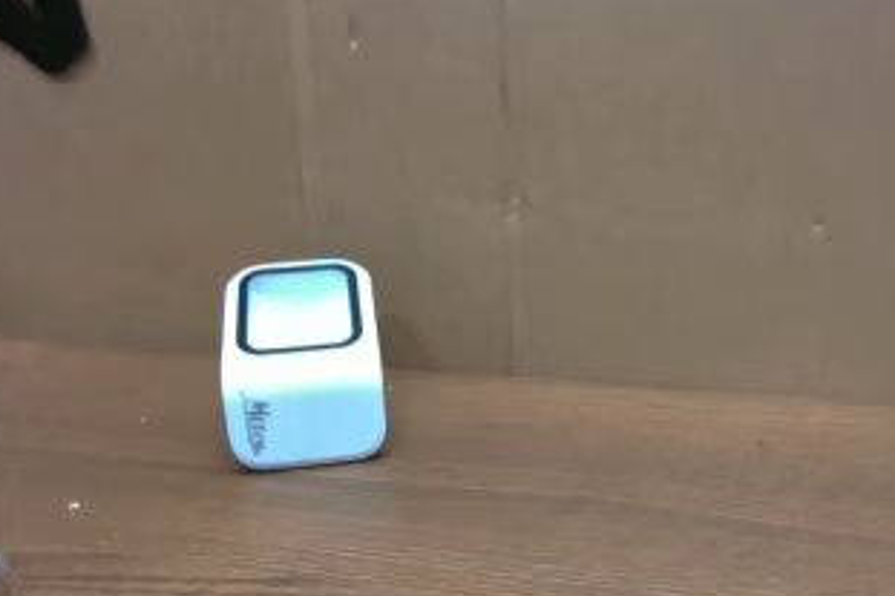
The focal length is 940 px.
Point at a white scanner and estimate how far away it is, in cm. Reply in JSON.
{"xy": [297, 344], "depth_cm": 53.4}
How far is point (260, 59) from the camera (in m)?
0.611
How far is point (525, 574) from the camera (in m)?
0.443
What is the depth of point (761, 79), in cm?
54.1
